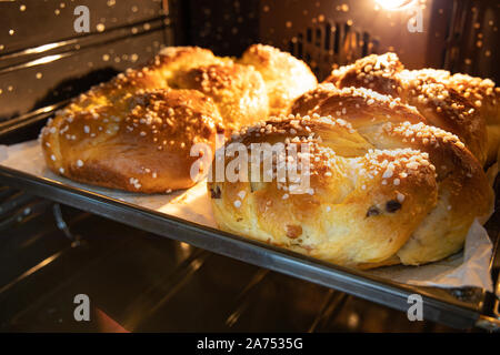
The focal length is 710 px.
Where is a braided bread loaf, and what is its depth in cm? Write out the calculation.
Position in the image: (359, 184)
Edge pixels: (210, 182), (490, 189)
Size in the image = √((490 - 210)² + (189 - 182)²) = 280 px
Physical size ≈ 18.0 cm
Distance = focal length × physical size / size in the image = 710 × 18.0 / 280 = 45.6 cm
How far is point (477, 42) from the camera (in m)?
0.570
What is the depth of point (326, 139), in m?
0.488
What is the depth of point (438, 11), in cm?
57.0
